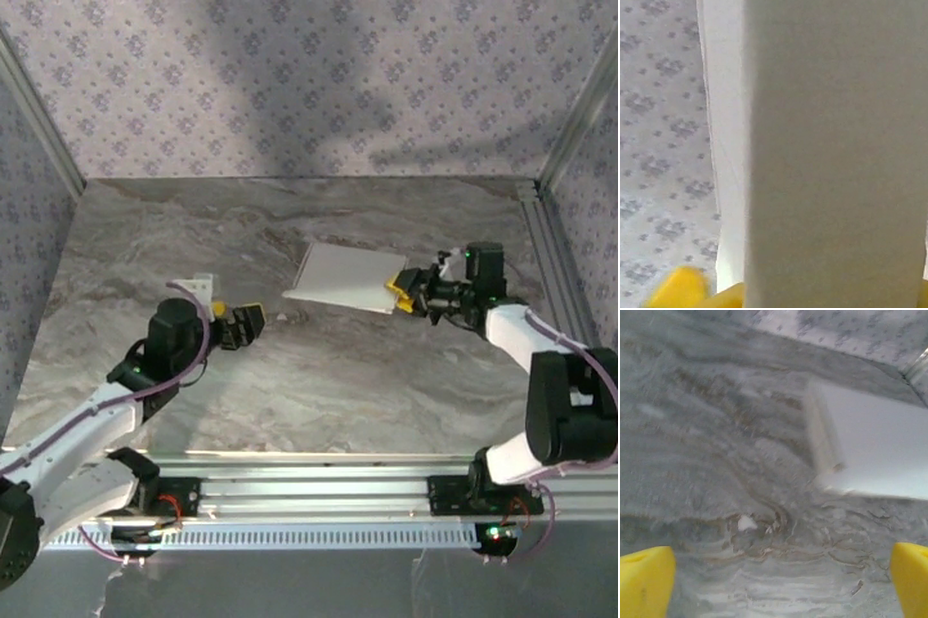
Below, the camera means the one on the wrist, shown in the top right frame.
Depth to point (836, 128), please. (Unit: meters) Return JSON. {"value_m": 0.061}
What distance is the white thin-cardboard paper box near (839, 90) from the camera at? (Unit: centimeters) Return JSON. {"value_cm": 6.0}
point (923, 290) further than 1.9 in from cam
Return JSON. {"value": true}
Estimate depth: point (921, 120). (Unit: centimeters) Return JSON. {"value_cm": 6.4}
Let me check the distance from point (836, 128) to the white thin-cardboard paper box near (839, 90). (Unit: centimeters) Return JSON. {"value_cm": 0.5}
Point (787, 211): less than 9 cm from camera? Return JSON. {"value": true}
